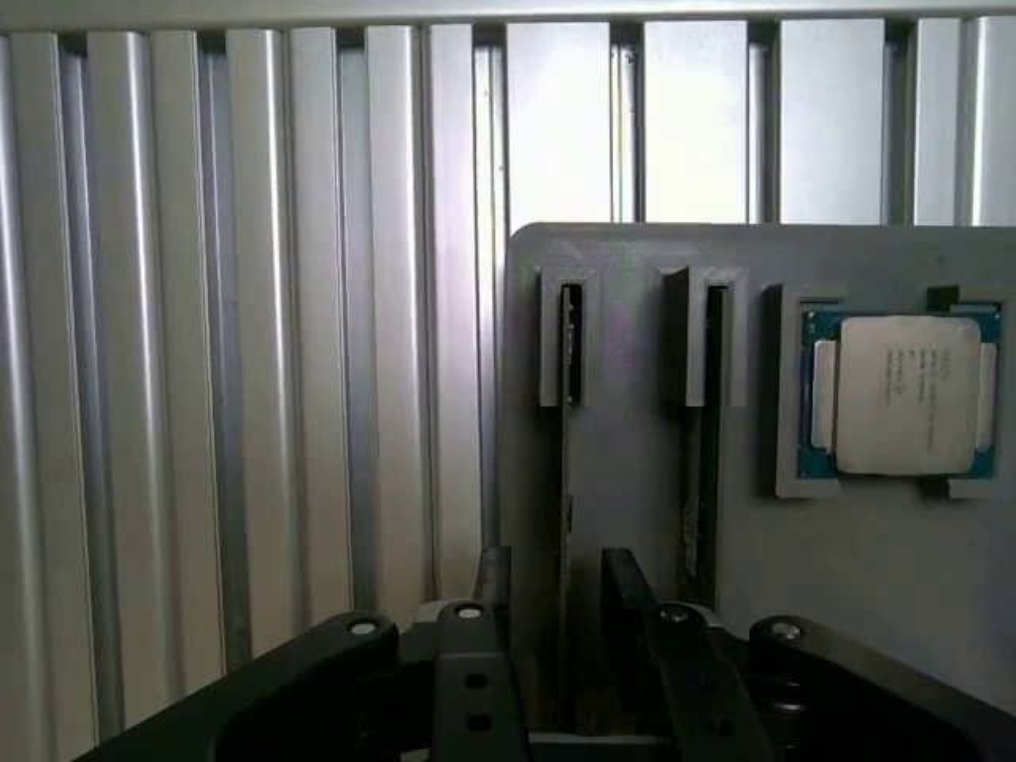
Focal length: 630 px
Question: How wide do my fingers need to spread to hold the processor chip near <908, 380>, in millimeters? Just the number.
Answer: 38

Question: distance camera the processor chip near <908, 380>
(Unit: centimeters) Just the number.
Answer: 16.4

